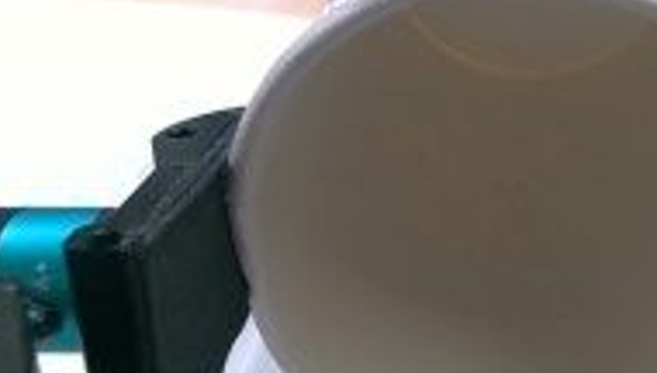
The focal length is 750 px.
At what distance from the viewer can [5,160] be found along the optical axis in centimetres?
35.3

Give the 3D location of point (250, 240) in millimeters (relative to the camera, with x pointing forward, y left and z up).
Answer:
(89, 9, -6)

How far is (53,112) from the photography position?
1.269 ft

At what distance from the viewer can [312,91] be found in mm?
80

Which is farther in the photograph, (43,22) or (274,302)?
(43,22)

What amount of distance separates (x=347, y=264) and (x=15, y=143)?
1.016ft

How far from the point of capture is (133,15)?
1.596 ft

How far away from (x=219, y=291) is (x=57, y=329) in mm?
17

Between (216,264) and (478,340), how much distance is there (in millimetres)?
33

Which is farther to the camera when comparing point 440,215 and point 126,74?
point 126,74

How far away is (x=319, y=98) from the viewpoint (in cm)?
8.1

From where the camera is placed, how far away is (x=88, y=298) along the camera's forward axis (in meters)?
0.074

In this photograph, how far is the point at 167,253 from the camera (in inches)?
2.98

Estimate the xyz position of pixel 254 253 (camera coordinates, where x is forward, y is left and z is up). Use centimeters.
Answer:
(9.0, 0.8, -0.8)

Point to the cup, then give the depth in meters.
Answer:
[513,240], 0.085 meters

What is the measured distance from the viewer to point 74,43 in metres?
0.454

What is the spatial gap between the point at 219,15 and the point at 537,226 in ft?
1.407

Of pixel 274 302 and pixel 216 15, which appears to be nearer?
pixel 274 302
